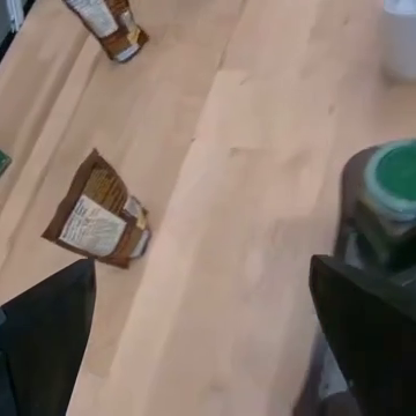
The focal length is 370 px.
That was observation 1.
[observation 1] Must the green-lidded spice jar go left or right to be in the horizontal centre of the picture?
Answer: left
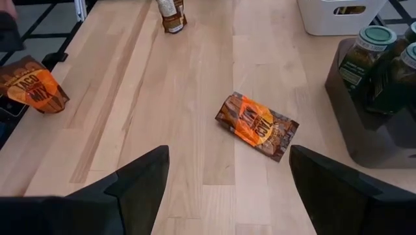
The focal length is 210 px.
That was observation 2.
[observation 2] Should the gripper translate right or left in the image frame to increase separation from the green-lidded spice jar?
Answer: left
